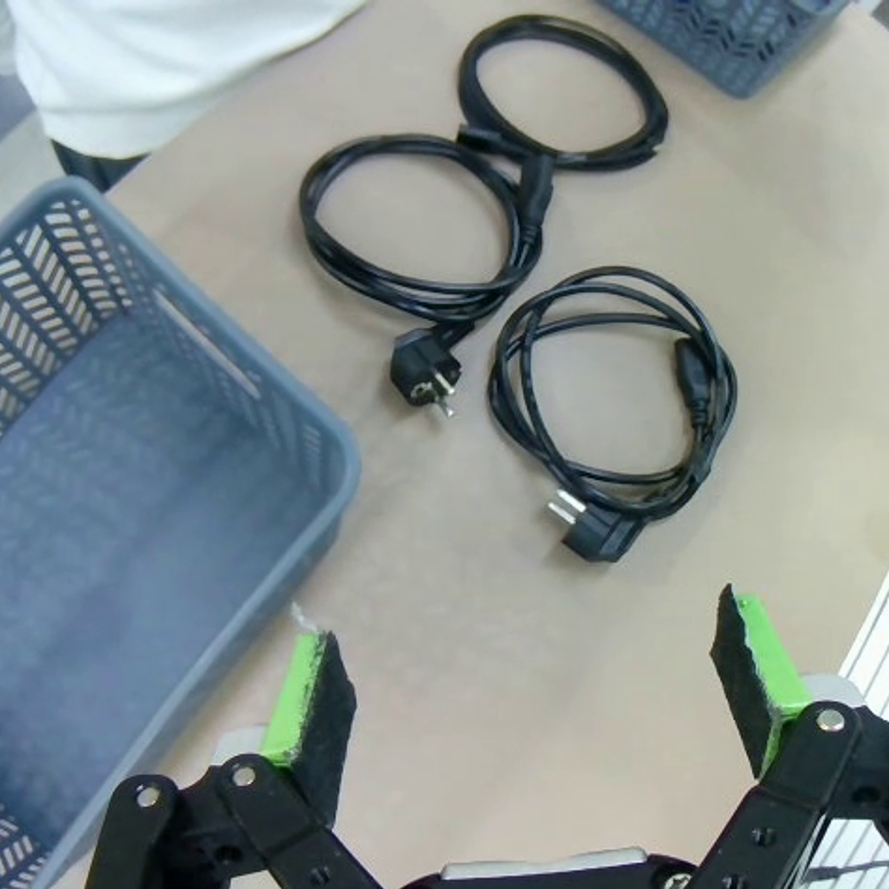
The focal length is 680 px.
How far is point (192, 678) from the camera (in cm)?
22.1
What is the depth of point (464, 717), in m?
0.359
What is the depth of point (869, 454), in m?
0.472
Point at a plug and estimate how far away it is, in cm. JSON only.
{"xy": [599, 535], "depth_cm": 37.3}
